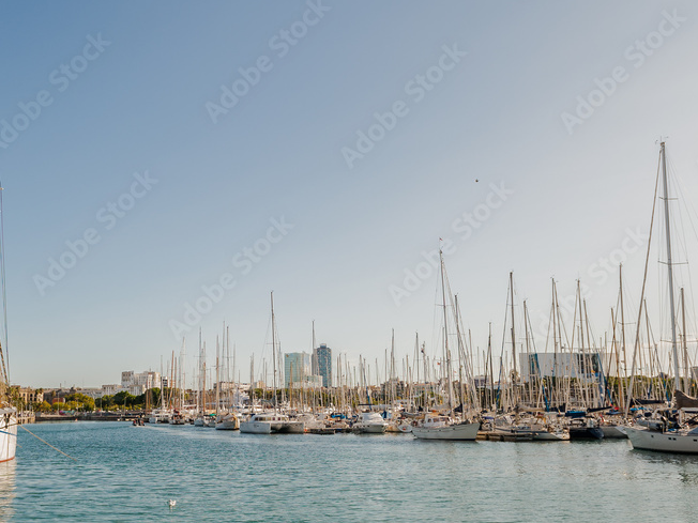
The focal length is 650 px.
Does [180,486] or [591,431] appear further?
[591,431]

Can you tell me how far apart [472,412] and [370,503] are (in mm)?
51538

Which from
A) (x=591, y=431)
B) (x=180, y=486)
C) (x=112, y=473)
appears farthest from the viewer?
(x=591, y=431)

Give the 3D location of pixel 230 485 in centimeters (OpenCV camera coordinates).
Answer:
(-669, 1264, 3631)

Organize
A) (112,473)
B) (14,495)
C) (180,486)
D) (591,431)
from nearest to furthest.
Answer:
(14,495) → (180,486) → (112,473) → (591,431)

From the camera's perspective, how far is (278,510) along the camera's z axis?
27103mm

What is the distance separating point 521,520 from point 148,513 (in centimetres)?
1484

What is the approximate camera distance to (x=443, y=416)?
261 ft

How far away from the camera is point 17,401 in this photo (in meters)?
62.4

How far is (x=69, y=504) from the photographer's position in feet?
94.3

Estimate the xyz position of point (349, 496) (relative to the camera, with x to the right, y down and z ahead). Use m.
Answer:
(0.01, 11.29, 30.96)

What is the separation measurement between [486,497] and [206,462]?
94.1 feet

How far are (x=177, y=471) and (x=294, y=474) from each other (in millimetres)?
9139

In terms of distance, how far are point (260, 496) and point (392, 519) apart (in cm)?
875

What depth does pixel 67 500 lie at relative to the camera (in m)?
30.1

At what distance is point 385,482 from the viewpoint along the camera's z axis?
36455mm

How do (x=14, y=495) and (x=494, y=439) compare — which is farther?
(x=494, y=439)

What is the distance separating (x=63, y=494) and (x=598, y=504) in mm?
25322

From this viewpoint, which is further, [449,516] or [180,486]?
[180,486]

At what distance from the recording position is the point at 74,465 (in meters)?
48.9

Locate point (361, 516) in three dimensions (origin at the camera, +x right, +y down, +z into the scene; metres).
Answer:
(0.47, 10.12, 25.65)

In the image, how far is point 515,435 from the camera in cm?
6832

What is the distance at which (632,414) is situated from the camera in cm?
7428
